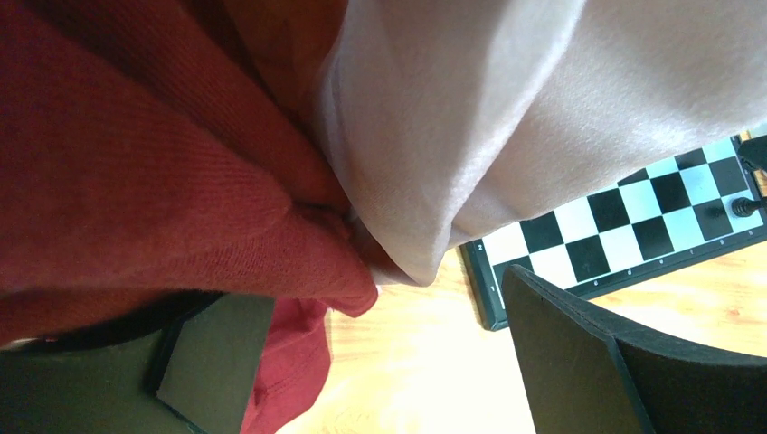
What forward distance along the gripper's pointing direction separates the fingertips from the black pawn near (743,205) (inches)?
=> About 5.8 inches
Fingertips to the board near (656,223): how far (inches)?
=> About 11.0 inches
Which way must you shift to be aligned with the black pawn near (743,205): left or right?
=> Right
